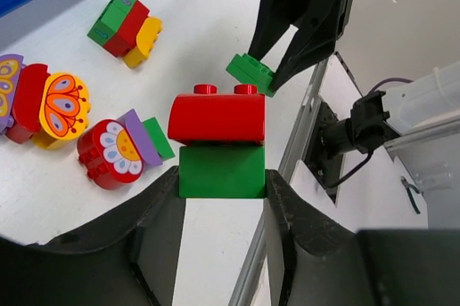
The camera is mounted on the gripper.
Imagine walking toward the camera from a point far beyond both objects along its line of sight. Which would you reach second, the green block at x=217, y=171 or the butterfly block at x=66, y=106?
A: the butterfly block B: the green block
B: the green block
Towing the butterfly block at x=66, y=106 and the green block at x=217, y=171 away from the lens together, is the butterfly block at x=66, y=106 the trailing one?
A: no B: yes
A: no
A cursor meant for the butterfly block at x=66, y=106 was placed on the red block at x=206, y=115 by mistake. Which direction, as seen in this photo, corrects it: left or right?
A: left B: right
A: left
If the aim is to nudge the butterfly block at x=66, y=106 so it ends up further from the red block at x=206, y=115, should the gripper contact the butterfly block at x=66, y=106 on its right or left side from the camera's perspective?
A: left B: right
B: right
